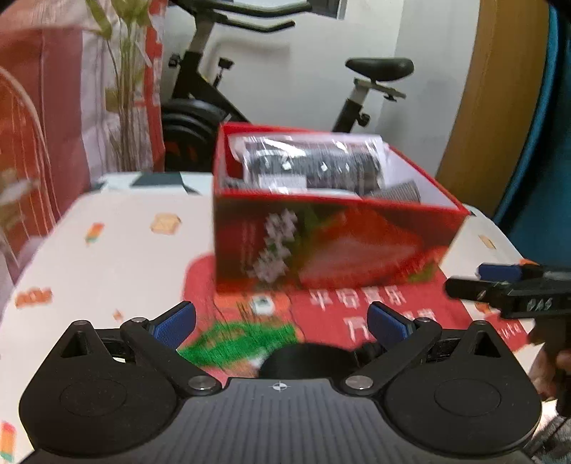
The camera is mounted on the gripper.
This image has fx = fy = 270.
Does the exercise bike at pixel (202, 89) appear closer to the camera than the red printed mat at pixel (339, 308) in this picture? Reply YES or NO.
NO
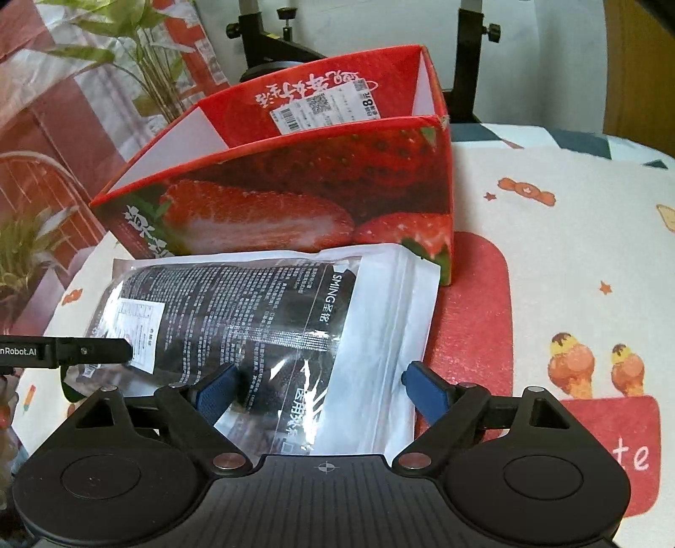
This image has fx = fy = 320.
Does the red strawberry box at pixel (304, 198) appear closer to the camera than the surface at (469, 235) in this picture? Reply YES or NO.
YES
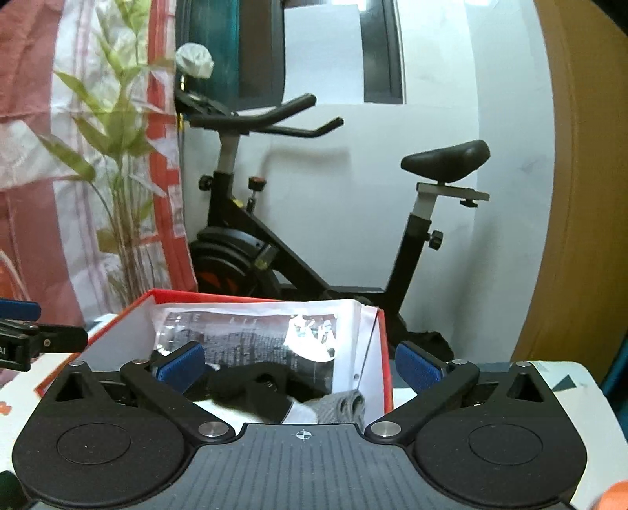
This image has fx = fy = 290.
Does the surface at (180, 195) appear closer to the camera than the black sock at pixel (251, 388) in this picture? Reply YES or NO.
NO
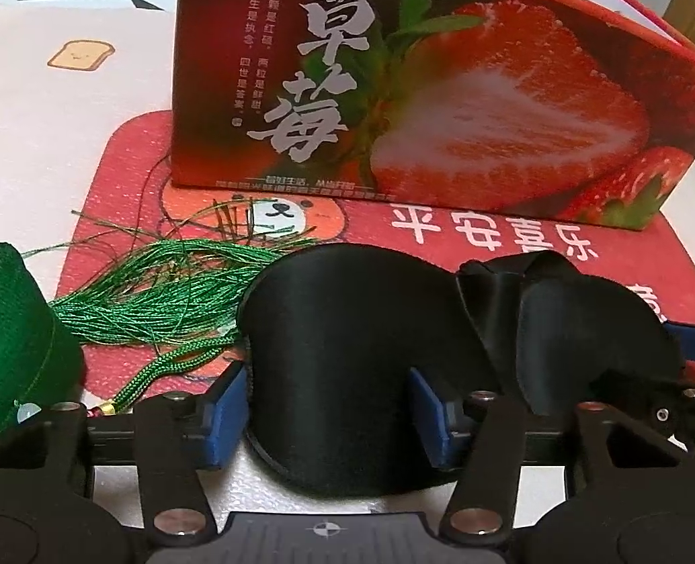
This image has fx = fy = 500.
Does the surface at (134, 110) appear closer to the camera than the surface at (341, 71) in this picture? Reply YES or NO.
NO
